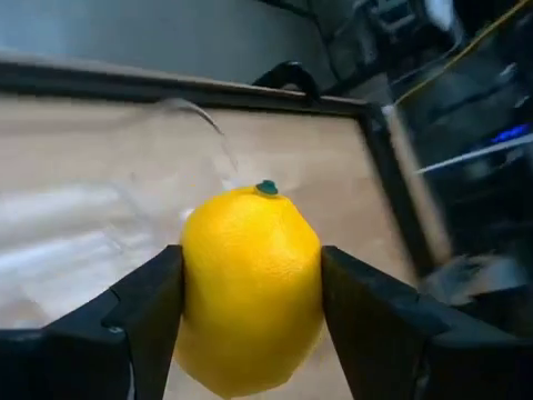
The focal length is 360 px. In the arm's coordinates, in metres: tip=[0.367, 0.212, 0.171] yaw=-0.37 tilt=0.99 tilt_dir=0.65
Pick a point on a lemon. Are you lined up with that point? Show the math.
Lemon: at (251, 320)
Where the gripper would land if it went straight down: (249, 266)
Offset right in the picture ≈ -0.008 m
Offset up in the picture ≈ -0.017 m
Picture right, in the arm's axes = (cos(yaw), sin(yaw)) = (cos(-0.37), sin(-0.37)) = (0.932, -0.362)
Picture up, in the arm's axes = (-sin(yaw), cos(yaw)) = (0.362, 0.932)
Move = offset right × picture right + offset up × picture up = -0.008 × (0.932, -0.362) + (-0.017) × (0.362, 0.932) = (-0.014, -0.013) m
Goal = tip + move = (0.367, 0.212) + (-0.014, -0.013) = (0.353, 0.199) m
Length of the move = √((-0.014)² + (-0.013)²) = 0.019 m
Lined up (within 0.02 m)? 0.019 < 0.02, so yes
